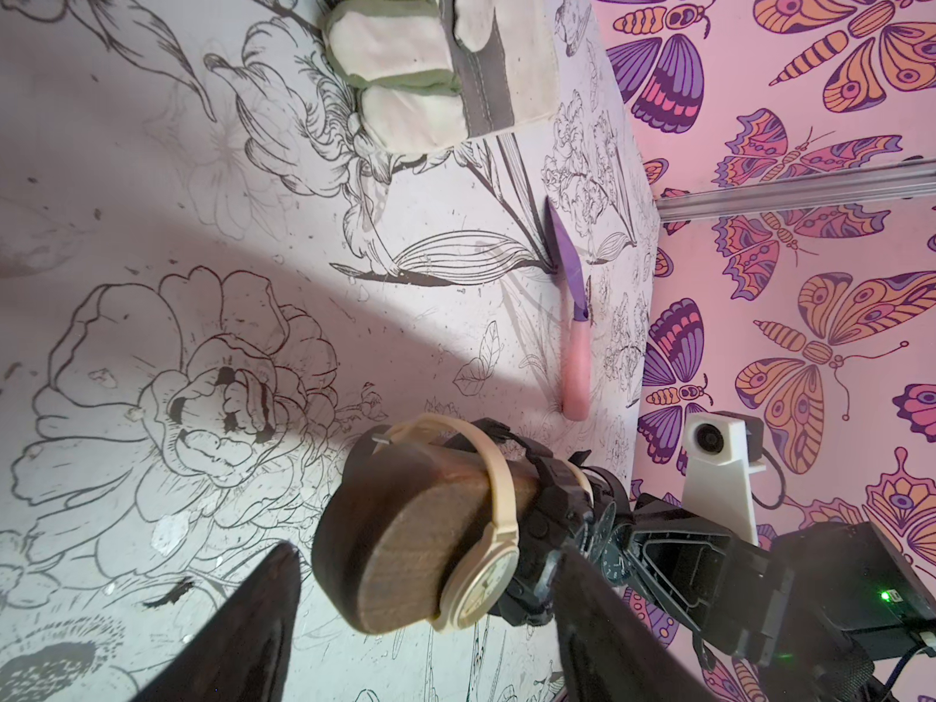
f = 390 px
[request] Along the approach direction, how far is the pink handle past the fingertips, in m?
[reply] 0.283 metres or so.
[request] Where is the pink handle left-right relative to the gripper fingers, and how far, in m?
[reply] Best guess: 0.149 metres right.
